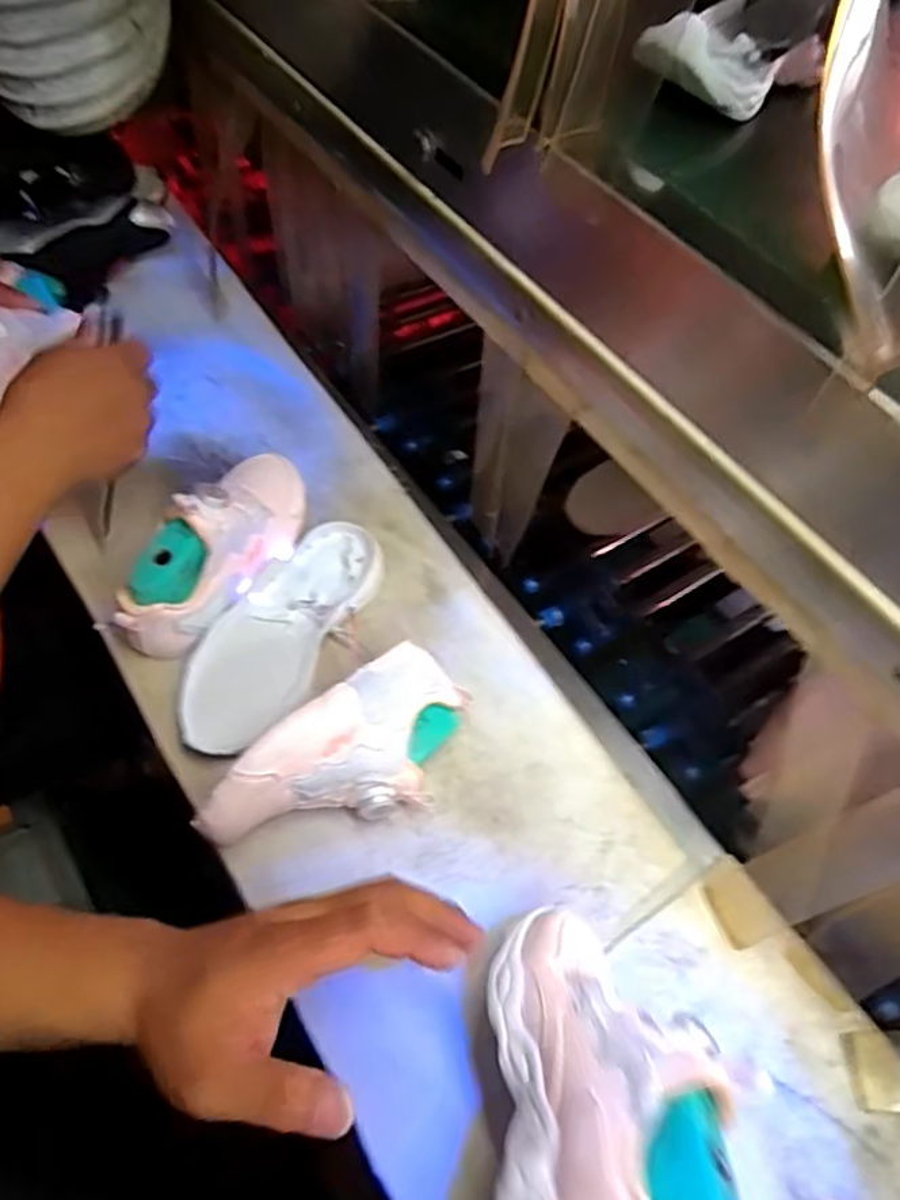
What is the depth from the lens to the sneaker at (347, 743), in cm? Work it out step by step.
Opposite edges: (217, 845), (458, 687)
Real size parallel to the image plane ~ 19.1 cm
Size in the image = sqrt((458 - 217)**2 + (845 - 687)**2) = 288 px
Focal length ~ 780 px
Distance from the camera = focal length * real size / size in the image = 780 * 19.1 / 288 = 51.7 cm
